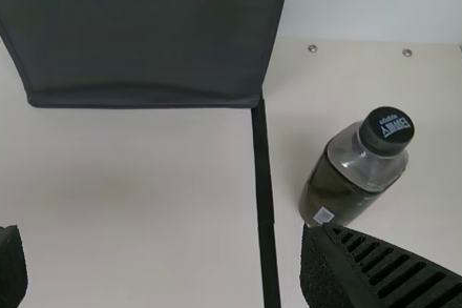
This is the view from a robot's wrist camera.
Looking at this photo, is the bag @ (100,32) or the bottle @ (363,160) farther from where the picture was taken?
It's the bag.
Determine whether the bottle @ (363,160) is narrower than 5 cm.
No.
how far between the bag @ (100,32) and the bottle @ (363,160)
Roughly 28.5 cm.
